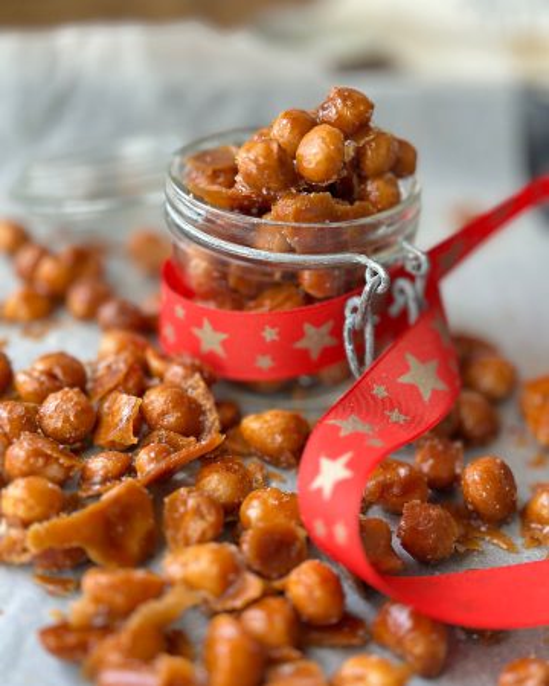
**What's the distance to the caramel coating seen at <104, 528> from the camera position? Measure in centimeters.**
~35.3 cm

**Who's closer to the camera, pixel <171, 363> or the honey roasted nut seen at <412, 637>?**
the honey roasted nut seen at <412, 637>

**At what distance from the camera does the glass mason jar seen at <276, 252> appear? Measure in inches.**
~15.3 in

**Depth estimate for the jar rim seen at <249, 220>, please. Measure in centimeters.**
~38.6 cm

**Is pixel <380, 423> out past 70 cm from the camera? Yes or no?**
no

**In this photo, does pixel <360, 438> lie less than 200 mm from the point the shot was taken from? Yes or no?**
no

